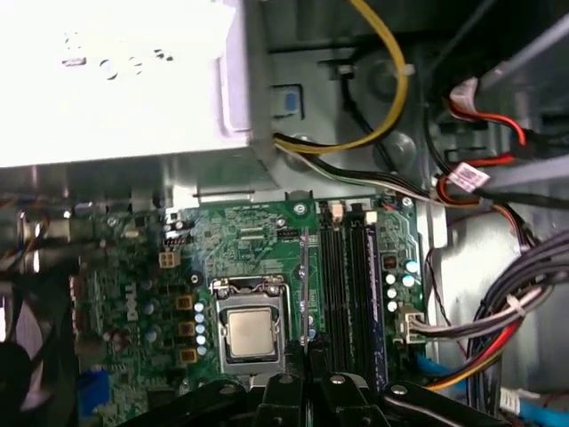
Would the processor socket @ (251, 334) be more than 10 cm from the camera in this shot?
yes
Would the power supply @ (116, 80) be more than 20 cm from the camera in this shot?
no
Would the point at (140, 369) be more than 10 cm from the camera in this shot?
yes
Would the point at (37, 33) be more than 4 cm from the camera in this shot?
yes
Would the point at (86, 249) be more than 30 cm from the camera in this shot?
no
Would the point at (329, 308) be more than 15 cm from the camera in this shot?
yes
